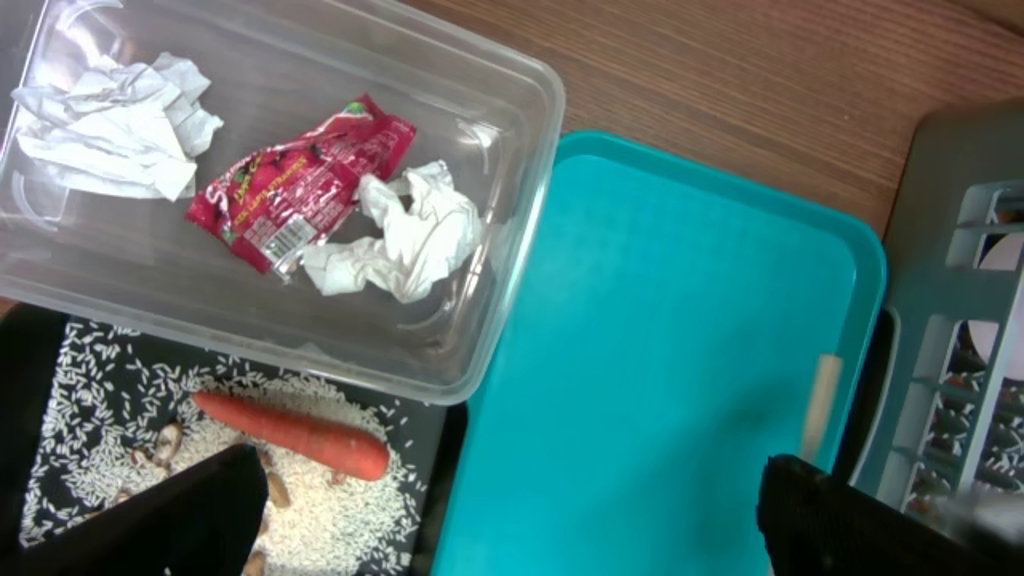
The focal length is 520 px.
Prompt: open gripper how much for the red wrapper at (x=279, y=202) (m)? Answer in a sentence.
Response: The red wrapper at (x=279, y=202) measures 0.057m across.

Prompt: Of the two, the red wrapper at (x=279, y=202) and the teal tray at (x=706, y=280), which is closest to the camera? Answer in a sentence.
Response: Checking the red wrapper at (x=279, y=202) against the teal tray at (x=706, y=280), the one with less depth is the red wrapper.

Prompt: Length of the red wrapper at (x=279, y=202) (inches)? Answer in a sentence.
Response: Measured end to end, the red wrapper at (x=279, y=202) is approximately 4.8in.

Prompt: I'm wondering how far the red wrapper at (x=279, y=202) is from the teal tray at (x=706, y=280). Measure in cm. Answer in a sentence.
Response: The real-world distance between the teal tray at (x=706, y=280) and the red wrapper at (x=279, y=202) is approximately 30.9cm.

